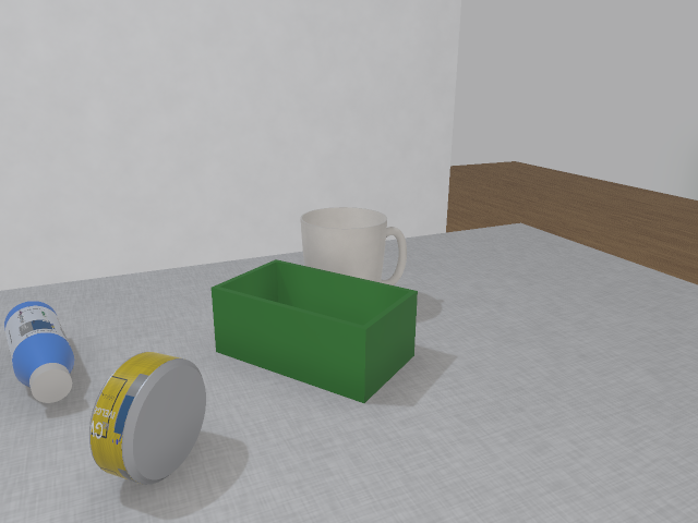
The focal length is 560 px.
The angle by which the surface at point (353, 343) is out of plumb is 0°.
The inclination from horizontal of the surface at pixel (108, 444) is 81°.
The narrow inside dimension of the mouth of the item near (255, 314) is 0.089 meters.
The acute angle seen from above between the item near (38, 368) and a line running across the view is 56°.
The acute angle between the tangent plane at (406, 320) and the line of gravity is 0°.
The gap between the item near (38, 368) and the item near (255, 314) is 0.127 meters.
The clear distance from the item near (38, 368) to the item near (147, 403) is 0.098 meters.
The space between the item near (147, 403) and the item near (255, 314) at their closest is 0.104 meters.
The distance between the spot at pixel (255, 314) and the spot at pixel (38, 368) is 0.183 meters.
